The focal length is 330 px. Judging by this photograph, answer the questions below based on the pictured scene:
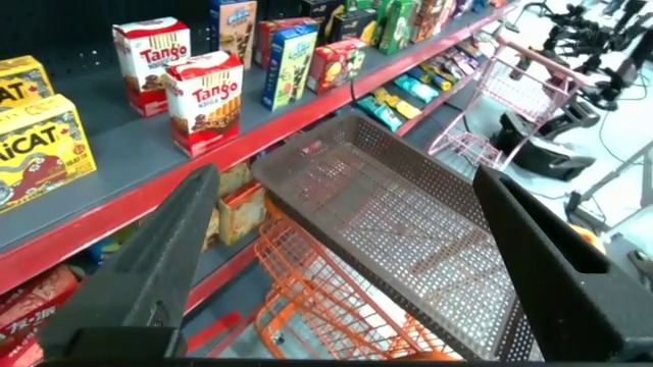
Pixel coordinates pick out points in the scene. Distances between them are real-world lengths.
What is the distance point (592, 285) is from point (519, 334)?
1.955 ft

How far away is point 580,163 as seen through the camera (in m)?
2.246

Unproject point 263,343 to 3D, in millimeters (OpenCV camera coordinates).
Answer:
(-223, 579, 1199)

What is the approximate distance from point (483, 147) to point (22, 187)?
2.420m

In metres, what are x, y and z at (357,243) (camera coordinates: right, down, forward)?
(0.063, 0.120, 0.660)

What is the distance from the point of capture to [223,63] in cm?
48.0

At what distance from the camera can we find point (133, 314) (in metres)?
0.066

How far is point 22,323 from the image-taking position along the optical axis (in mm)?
599

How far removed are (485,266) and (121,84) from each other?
79.3cm

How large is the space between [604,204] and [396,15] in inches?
82.04

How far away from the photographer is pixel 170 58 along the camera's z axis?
1.769 ft

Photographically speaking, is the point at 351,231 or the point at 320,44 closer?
the point at 351,231

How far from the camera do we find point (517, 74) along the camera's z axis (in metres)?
1.794

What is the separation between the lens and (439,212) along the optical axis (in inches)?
29.80

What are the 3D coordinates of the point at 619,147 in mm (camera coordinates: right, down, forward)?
(2336, -280, 2642)

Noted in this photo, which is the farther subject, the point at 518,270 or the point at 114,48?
the point at 114,48

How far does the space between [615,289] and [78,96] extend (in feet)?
2.351

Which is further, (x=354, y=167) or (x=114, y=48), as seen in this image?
(x=354, y=167)

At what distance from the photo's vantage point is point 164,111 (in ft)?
1.932

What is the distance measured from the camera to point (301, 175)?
747 mm

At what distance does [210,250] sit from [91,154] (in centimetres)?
48.4

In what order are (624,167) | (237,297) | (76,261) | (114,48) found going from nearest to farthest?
1. (114,48)
2. (76,261)
3. (237,297)
4. (624,167)

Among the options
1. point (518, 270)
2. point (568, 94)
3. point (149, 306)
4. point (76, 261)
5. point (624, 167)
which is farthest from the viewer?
point (624, 167)
